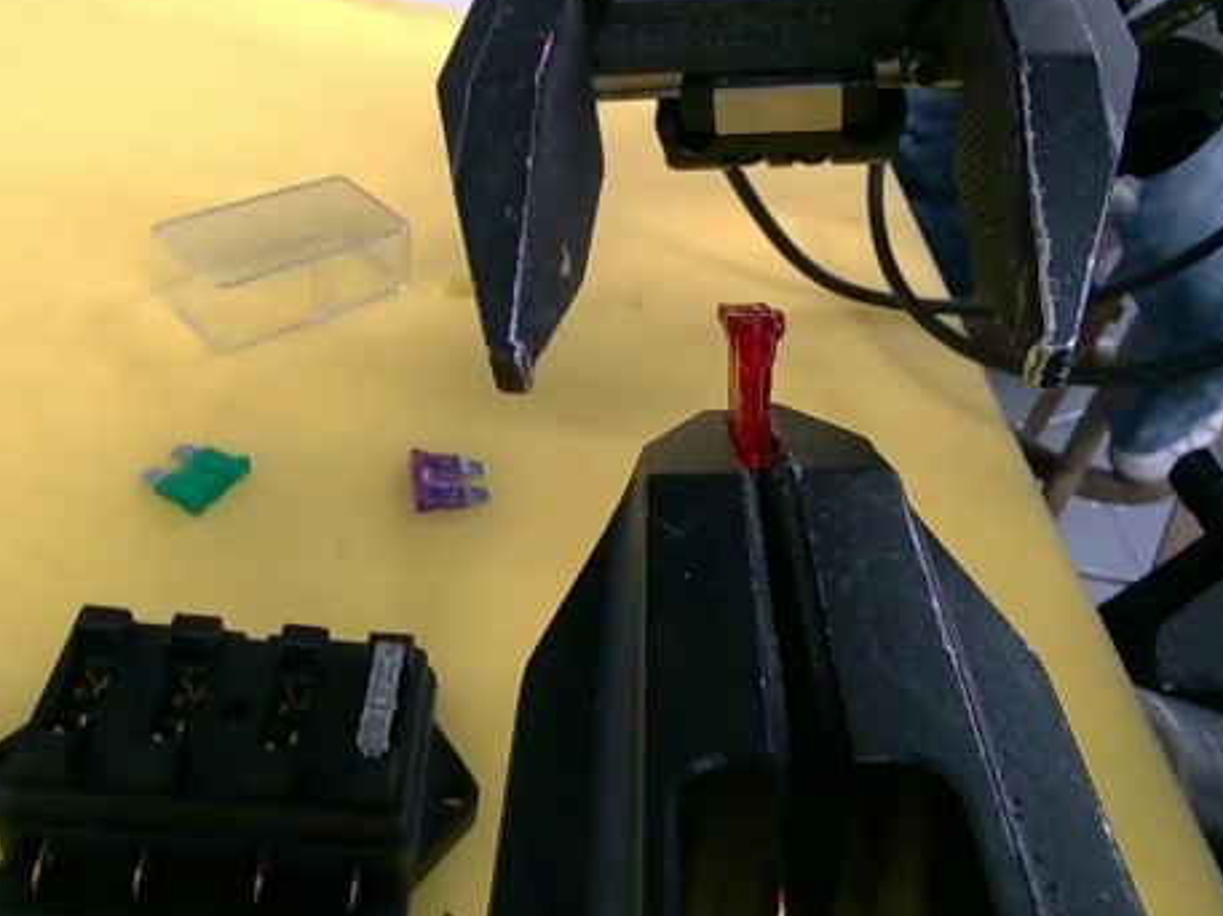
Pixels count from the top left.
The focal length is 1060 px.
nearest pick (the black fuse box, the purple fuse at pixel (445,483)) ... The black fuse box
depth reading for the green fuse at pixel (202,478) ... 0.24 metres
the grey fuse at pixel (381,703) vs the red fuse at pixel (745,381) farther ... The grey fuse
